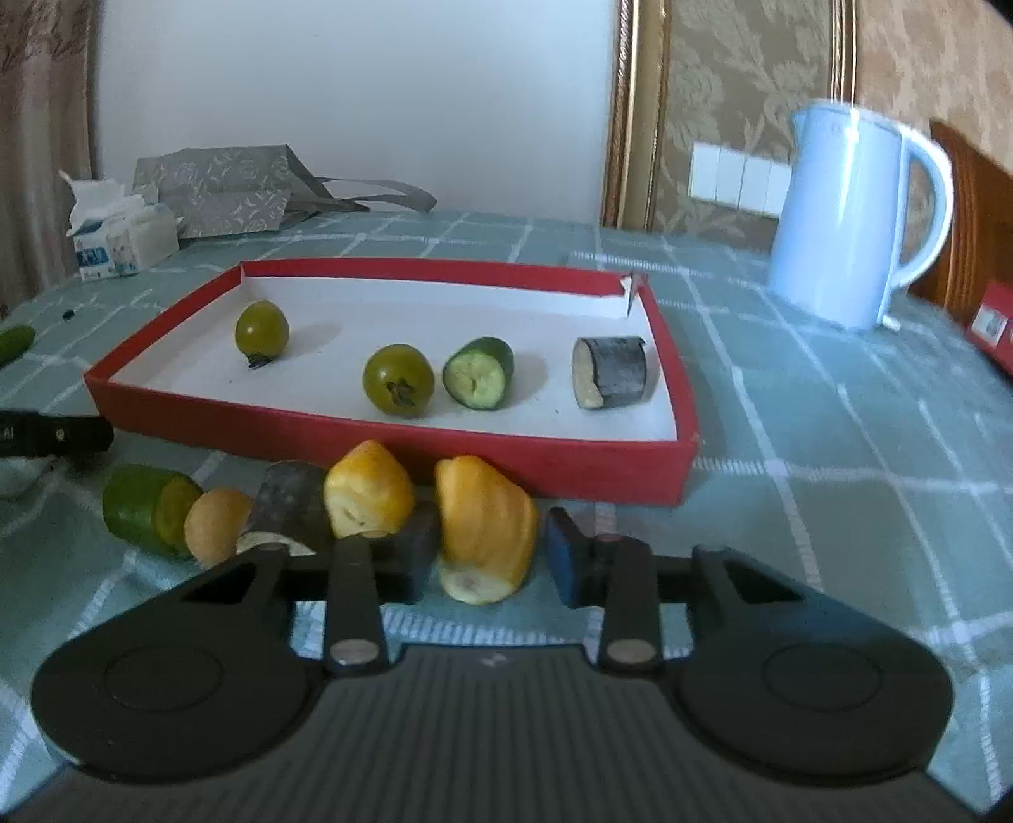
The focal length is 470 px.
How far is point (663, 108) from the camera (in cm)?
56.4
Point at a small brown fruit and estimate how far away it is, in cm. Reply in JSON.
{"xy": [214, 525], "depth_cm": 13.9}
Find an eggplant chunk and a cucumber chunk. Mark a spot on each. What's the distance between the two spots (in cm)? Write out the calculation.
Eggplant chunk: pixel (611, 374), depth ≈ 21.9 cm
Cucumber chunk: pixel (143, 509), depth ≈ 13.2 cm
Offset across the image ≈ 18.8 cm
Depth offset = 21.9 - 13.2 = 8.7 cm
Total distance = √(offset across the image² + depth offset²) = √(18.8² + 8.7²) = 20.7 cm
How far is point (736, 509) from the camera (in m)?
0.183
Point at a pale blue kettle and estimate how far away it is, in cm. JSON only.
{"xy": [849, 214], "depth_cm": 34.3}
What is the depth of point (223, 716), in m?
0.039
